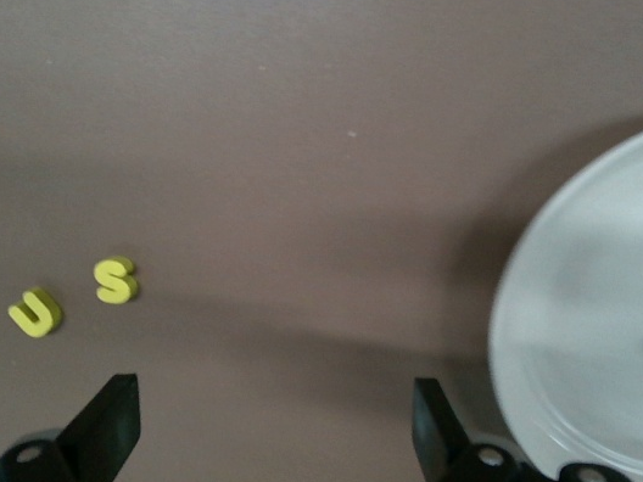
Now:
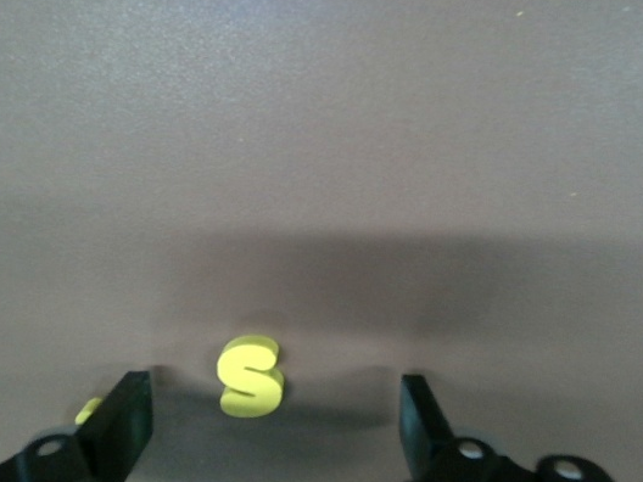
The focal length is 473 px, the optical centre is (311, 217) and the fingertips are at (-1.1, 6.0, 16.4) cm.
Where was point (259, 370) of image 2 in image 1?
[117, 276]
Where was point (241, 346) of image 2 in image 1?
[106, 261]
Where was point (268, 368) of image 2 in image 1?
[122, 275]
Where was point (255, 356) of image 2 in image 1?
[114, 267]
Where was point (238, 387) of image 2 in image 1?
[106, 285]
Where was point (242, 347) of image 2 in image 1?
[107, 262]
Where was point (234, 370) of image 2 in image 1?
[103, 275]
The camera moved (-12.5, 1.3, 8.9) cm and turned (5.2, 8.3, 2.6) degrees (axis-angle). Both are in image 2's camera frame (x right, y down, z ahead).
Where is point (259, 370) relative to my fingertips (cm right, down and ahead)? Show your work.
Same point in image 1: (117, 276)
Lens distortion: small
Corrected for the turn = (117, 276) rotated by (-5.2, -8.3, -2.6) degrees = (31, 338)
Disparity in x = 31 − 259 = -228 px
Pixels from centre = 31 − 311 = -280 px
Depth = (focal length × move right − pixels from centre × move ahead) / disparity = (473 × (-12.5) − (-280) × 8.9) / (-228) = (-5912.5 − (-2492)) / (-228) = -3420.5 / (-228) = 15.0 cm
Right of the camera = (x − centre x) × depth / focal length = (259 − 311) × 15.0 / 473 = -1.6 cm
Down from the camera = (y − centre y) × depth / focal length = (370 − 217) × 15.0 / 473 = 4.9 cm
Offset = (right, down, depth) − fingertips = (-1.6, 4.9, 15.0) − (-1.1, 6.0, 16.4) = (-0.5, -1.1, -1.4) cm
Would closing now pinch that exact spot? maybe
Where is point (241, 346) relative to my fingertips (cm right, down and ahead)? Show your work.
Same point in image 1: (106, 261)
Lens distortion: small
Corrected for the turn = (106, 261) rotated by (-5.2, -8.3, -2.6) degrees = (18, 322)
Disparity in x = 18 − 241 = -223 px
Pixels from centre = 18 − 311 = -293 px
Depth = (focal length × move right − pixels from centre × move ahead) / disparity = (473 × (-12.5) − (-293) × 8.9) / (-223) = (-5912.5 − (-2607.7)) / (-223) = -3304.8 / (-223) = 14.8 cm
Right of the camera = (x − centre x) × depth / focal length = (241 − 311) × 14.8 / 473 = -2.2 cm
Down from the camera = (y − centre y) × depth / focal length = (346 − 217) × 14.8 / 473 = 4.0 cm
Offset = (right, down, depth) − fingertips = (-2.2, 4.0, 14.8) − (-1.1, 6.0, 16.4) = (-1.1, -2.0, -1.6) cm
Would closing now pinch that exact spot? no
